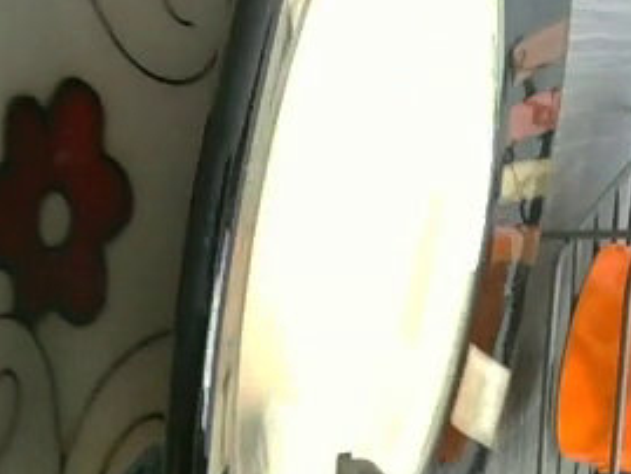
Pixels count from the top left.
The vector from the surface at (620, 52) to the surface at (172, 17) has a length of 33.4 cm.
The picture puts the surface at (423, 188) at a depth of 22.5 cm.
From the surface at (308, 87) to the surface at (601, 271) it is 21.8 cm.
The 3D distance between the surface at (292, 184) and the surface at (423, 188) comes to 6.2 cm.
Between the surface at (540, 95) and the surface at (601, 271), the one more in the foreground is the surface at (540, 95).
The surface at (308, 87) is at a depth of 17.0 cm.
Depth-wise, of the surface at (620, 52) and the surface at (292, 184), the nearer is the surface at (292, 184).
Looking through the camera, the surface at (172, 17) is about 16.1 cm away.
